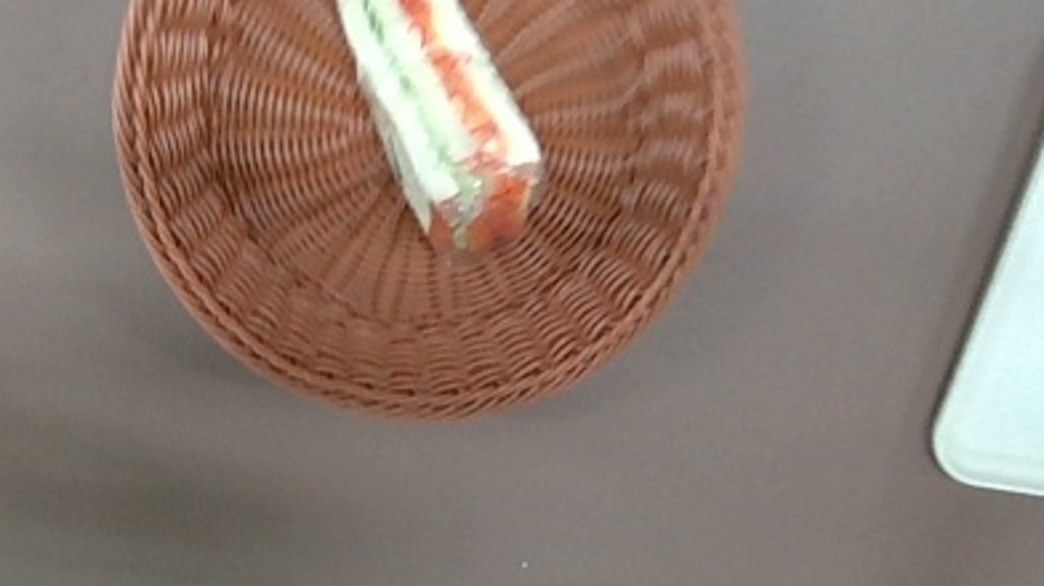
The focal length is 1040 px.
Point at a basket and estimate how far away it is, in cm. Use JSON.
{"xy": [275, 217], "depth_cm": 54.4}
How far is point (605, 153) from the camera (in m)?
0.530
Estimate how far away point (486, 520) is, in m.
0.621
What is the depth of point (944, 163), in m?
0.538
